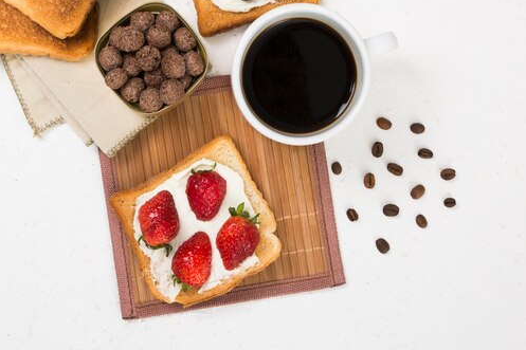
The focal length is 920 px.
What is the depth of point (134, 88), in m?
0.633
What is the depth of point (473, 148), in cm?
70.7
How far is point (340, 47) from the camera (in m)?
0.627
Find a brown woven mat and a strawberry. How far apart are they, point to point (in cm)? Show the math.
Brown woven mat: pixel (273, 180), depth ≈ 68.4 cm
Strawberry: pixel (237, 237), depth ≈ 64.5 cm
Gap in the image plane ≈ 4.6 cm
Depth gap = 68.4 − 64.5 = 3.9 cm
Straight-line distance = √(gap in the image plane² + depth gap²) = √(4.6² + 3.9²) = 6.0 cm
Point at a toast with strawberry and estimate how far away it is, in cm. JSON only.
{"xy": [199, 225], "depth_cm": 65.9}
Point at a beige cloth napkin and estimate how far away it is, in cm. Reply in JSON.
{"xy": [44, 73], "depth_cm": 66.4}
